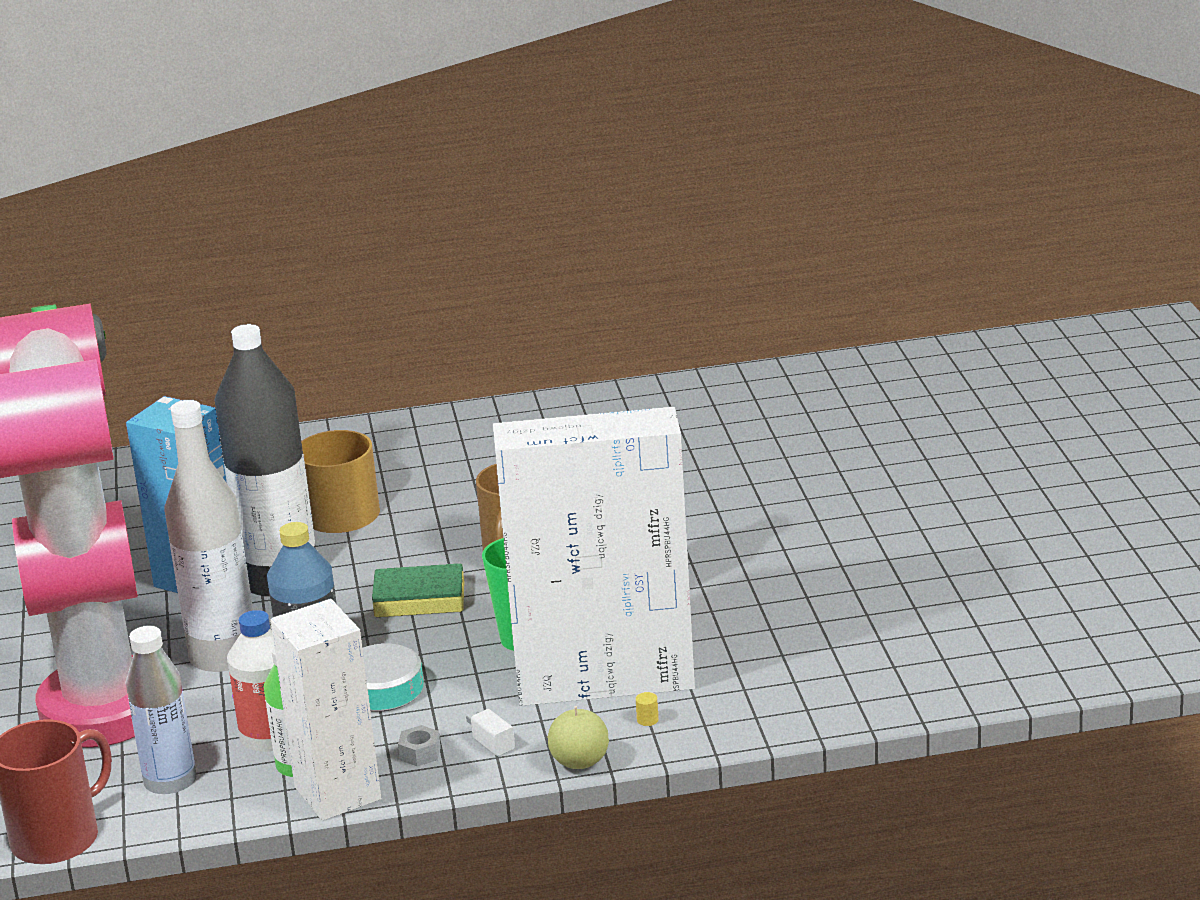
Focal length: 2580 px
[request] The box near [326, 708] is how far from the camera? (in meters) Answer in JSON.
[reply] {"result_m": 2.47}
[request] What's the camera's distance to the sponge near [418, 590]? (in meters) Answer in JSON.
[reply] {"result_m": 2.85}
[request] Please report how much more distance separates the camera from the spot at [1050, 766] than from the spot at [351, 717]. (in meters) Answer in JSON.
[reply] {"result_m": 1.17}
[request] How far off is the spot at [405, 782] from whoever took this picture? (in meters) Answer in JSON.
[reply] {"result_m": 2.57}
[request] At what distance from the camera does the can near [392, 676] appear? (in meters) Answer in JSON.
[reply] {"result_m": 2.68}
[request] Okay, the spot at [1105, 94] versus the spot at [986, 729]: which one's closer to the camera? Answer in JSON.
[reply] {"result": "spot at [986, 729]"}
